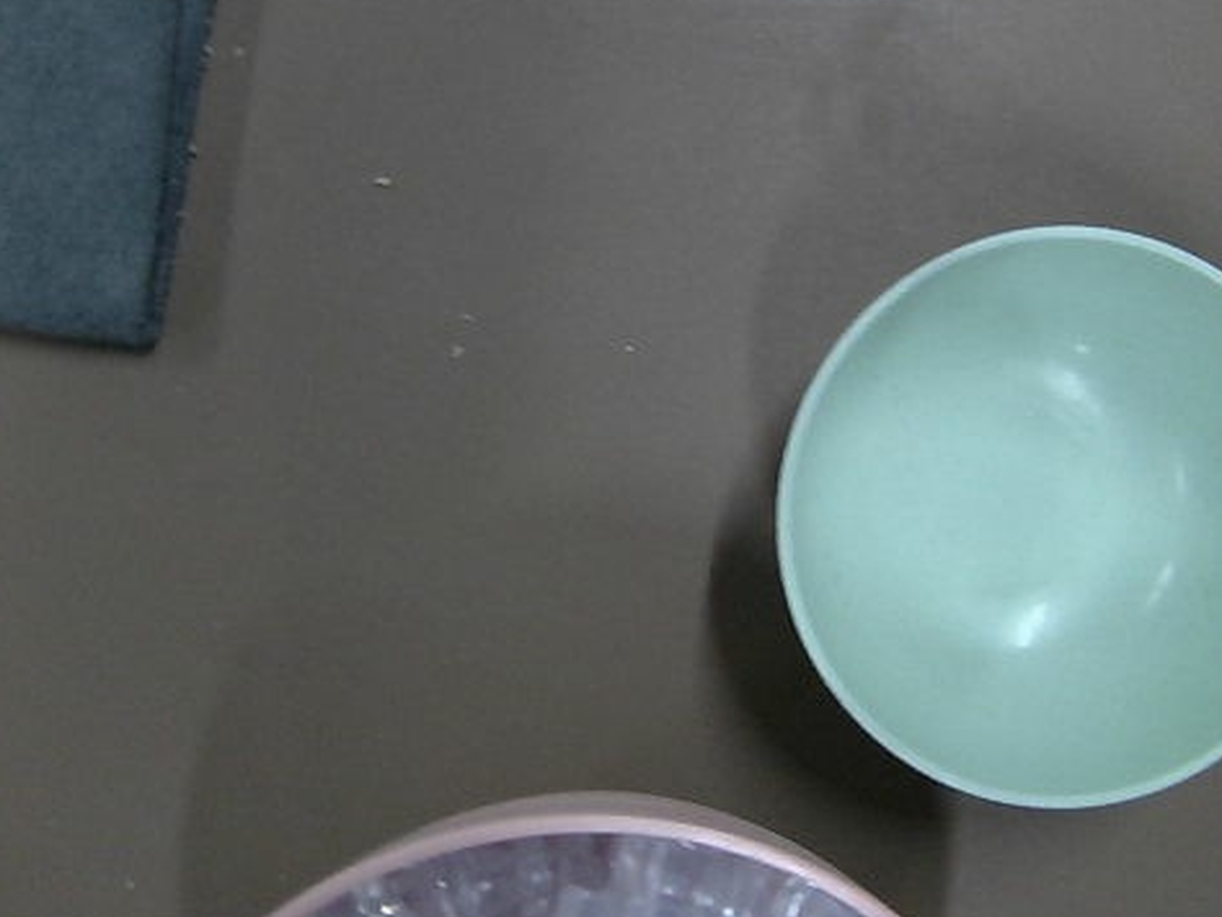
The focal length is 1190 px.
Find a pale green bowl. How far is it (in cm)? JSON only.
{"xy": [1065, 494], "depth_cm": 32.3}
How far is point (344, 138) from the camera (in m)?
0.321
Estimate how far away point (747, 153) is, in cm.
32.8
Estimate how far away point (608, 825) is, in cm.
22.9
